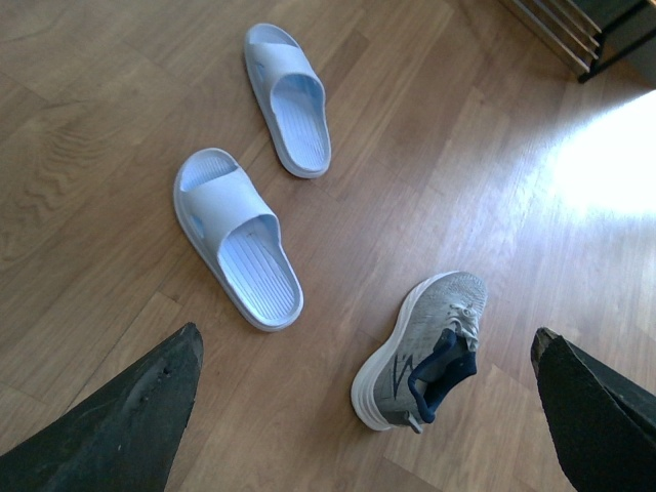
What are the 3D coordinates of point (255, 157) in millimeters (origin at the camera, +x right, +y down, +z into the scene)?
(-95, -124, 540)

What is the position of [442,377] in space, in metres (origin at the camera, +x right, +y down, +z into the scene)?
(0.133, 0.147, 0.475)

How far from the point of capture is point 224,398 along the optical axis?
0.457 m

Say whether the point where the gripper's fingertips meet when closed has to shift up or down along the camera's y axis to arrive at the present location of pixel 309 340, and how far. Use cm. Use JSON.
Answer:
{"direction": "down", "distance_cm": 9.0}

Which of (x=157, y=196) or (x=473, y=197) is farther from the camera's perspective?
(x=473, y=197)

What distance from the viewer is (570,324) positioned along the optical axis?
0.689 meters

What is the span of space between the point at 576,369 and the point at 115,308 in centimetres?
45.7

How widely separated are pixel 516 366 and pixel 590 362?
0.602m

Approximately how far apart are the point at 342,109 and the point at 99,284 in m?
0.405

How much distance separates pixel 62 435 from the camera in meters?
0.064

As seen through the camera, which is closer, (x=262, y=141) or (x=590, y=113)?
(x=262, y=141)

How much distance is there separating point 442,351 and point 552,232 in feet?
1.305

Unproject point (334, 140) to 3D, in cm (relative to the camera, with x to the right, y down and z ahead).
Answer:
(1.0, -16.0, 59.4)

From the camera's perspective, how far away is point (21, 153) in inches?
17.65

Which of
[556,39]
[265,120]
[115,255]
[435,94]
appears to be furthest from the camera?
[556,39]

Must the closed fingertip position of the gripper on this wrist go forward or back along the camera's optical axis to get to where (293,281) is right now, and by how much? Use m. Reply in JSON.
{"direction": "forward", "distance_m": 0.406}

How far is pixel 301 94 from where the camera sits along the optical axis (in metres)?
0.571

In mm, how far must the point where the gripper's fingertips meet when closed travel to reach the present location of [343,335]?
434

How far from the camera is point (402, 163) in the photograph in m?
0.630

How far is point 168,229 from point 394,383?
32.4cm

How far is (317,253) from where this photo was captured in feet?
1.774

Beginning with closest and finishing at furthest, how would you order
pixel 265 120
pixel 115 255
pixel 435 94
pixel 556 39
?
1. pixel 115 255
2. pixel 265 120
3. pixel 435 94
4. pixel 556 39

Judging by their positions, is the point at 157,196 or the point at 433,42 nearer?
the point at 157,196

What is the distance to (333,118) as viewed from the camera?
60.2cm

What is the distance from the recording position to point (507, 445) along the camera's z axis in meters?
0.579

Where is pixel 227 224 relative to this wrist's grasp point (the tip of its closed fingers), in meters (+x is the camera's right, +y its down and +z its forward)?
(-0.122, -0.051, 0.359)

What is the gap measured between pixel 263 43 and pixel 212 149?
17.2cm
